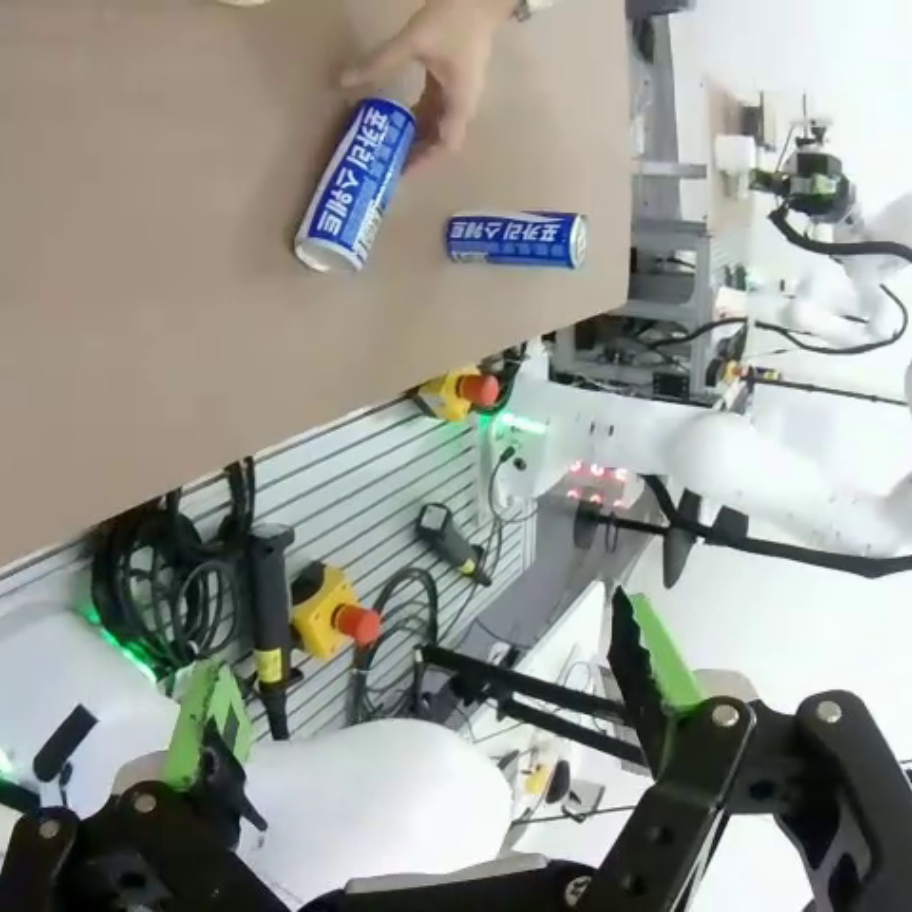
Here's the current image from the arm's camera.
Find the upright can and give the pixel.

(517, 240)

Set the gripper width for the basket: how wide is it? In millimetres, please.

This photo doesn't show any basket.

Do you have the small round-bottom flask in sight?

no

